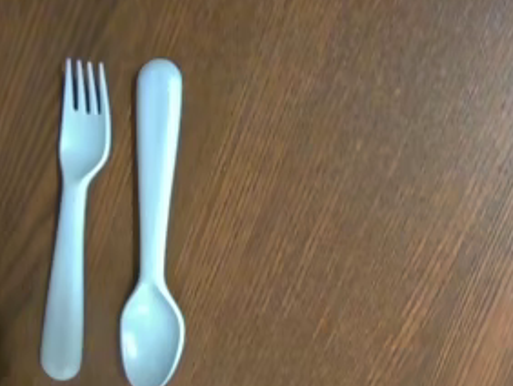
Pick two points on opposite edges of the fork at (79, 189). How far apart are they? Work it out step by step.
Physical size ~ 16.1 cm
Opposite edges: (63, 380), (91, 64)
Apparent size = sqrt((91 - 63)**2 + (380 - 64)**2) = 317 px
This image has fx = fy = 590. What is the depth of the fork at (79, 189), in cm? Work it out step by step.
Depth = focal length * physical size / apparent size = 590 * 16.1 / 317 = 30.0 cm
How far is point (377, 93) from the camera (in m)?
0.272
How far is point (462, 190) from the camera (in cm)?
27.4
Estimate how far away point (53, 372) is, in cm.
31.0
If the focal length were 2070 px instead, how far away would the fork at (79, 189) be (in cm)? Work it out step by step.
Depth = focal length * physical size / apparent size = 2070 * 16.1 / 317 = 105.1 cm
